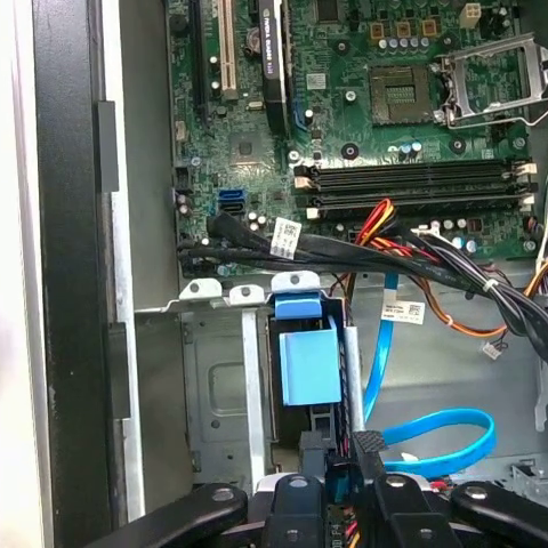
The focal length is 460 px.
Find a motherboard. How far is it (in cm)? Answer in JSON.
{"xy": [309, 113], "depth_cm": 30.0}
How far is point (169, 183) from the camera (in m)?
0.293
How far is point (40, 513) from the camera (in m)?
0.309
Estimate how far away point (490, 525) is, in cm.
10.2
